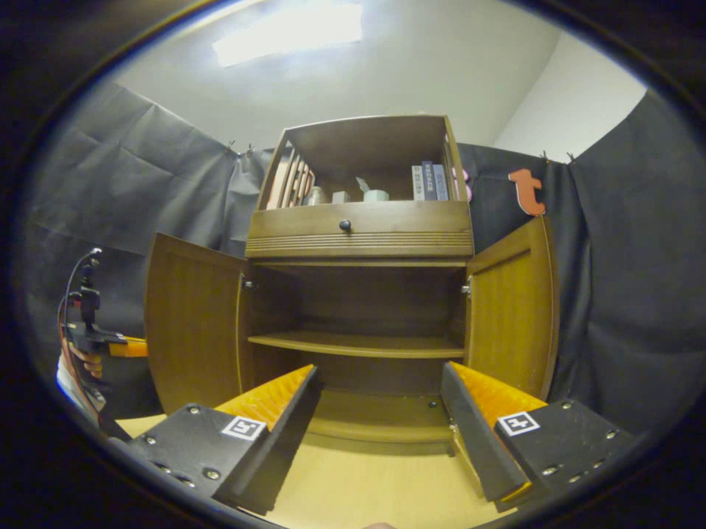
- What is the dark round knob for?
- It is used for pulling the drawer open.
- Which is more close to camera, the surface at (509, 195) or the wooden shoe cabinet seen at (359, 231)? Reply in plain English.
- For the surface at (509, 195) versus the wooden shoe cabinet seen at (359, 231), closer to the camera is the wooden shoe cabinet seen at (359, 231).
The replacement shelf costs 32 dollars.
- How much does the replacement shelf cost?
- 32 dollars
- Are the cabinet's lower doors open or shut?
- Both of the lower doors are open.
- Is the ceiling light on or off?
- On
